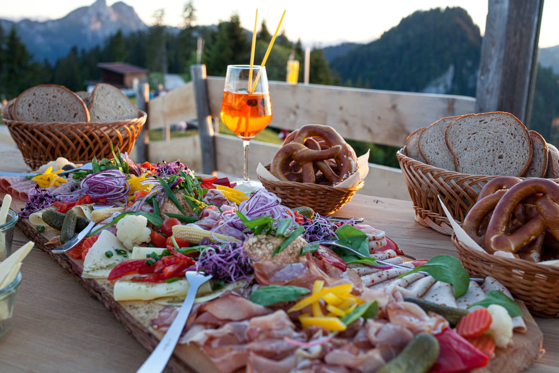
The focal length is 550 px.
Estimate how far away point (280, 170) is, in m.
0.855
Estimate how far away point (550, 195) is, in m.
0.604
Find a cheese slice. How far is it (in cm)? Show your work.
Location: (154, 289)
Edges: (114, 290), (211, 288)
Size in the image = √((211 - 114)² + (290 - 288)²) = 97 px
True size ≈ 10.1 cm
Distance = focal length × true size / size in the image = 550 × 10.1 / 97 = 57.3 cm
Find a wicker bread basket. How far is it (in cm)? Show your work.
Location: (311, 194)
Edges: (264, 187), (350, 200)
Size in the image = √((350 - 264)² + (200 - 187)²) = 87 px
True size ≈ 12.9 cm
Distance = focal length × true size / size in the image = 550 × 12.9 / 87 = 81.6 cm
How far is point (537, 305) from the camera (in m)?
0.589
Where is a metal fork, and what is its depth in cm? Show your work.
Location: (379, 261)
Edges: (312, 242), (483, 281)
Size in the image = √((483 - 312)² + (281 - 242)²) = 175 px
True size ≈ 19.5 cm
Distance = focal length × true size / size in the image = 550 × 19.5 / 175 = 61.3 cm
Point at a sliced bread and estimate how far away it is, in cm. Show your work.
Location: (489, 145)
Edges: (445, 137), (532, 151)
Size in the image = √((532 - 445)² + (151 - 137)²) = 88 px
True size ≈ 13.0 cm
Distance = focal length × true size / size in the image = 550 × 13.0 / 88 = 81.2 cm
